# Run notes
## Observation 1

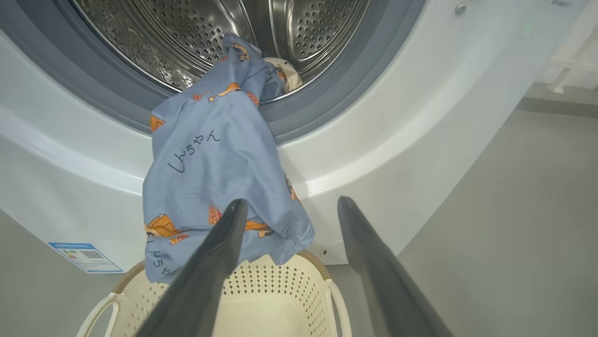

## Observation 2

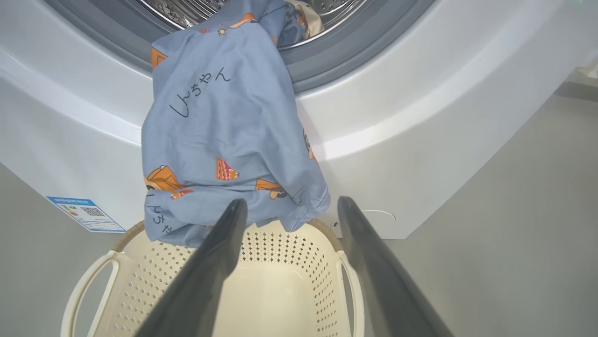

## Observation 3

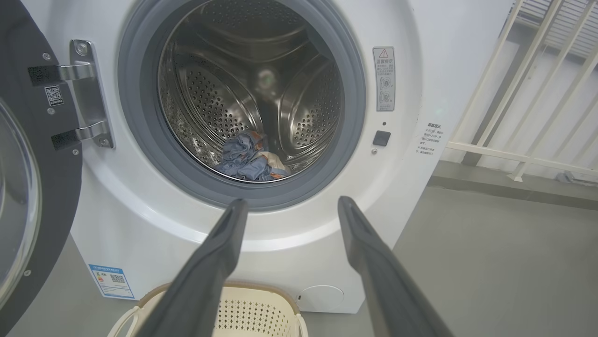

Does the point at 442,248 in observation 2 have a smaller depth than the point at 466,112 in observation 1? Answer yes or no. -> No.
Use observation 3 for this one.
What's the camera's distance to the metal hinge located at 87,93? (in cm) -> 27.5
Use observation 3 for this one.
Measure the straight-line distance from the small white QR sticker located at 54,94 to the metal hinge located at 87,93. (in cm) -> 5.2
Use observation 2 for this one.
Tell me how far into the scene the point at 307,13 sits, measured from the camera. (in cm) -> 27.9
